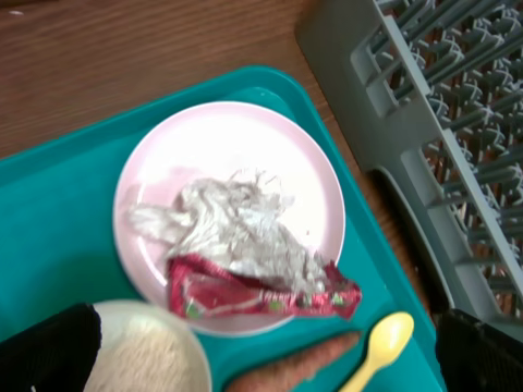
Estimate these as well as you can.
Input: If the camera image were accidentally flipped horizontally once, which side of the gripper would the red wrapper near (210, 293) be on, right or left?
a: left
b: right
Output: b
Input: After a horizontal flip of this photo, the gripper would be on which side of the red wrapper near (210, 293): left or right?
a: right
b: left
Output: b
